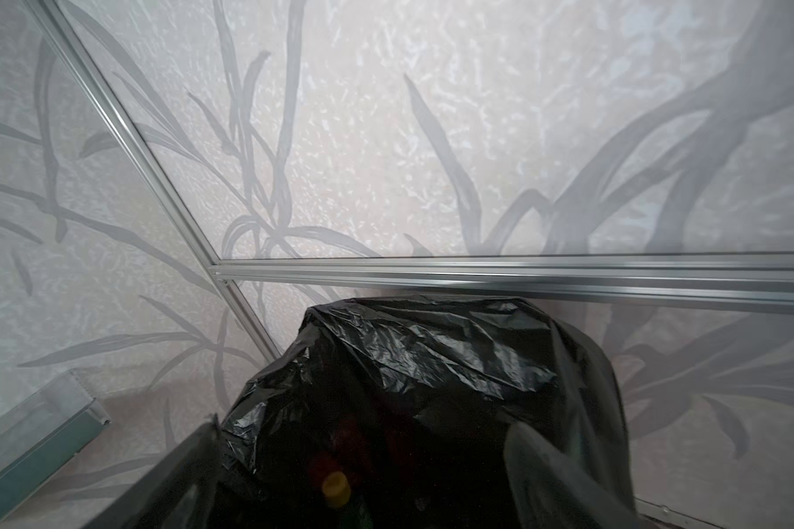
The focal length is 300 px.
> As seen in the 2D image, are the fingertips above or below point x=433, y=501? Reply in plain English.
The fingertips appear above point x=433, y=501 in the 2D image.
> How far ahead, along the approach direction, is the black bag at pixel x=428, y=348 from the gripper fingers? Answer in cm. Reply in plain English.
The approach depth from the fingertips to the black bag at pixel x=428, y=348 is about 18.5 centimeters.
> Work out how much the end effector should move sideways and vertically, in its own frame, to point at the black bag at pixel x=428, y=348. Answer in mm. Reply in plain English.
The alignment correction needed for the black bag at pixel x=428, y=348 in the tool frame is 77 millimeters to the right and 130 millimeters down.
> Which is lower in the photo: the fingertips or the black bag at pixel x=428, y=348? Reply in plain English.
In the photo, the fingertips appear lower than the black bag at pixel x=428, y=348.
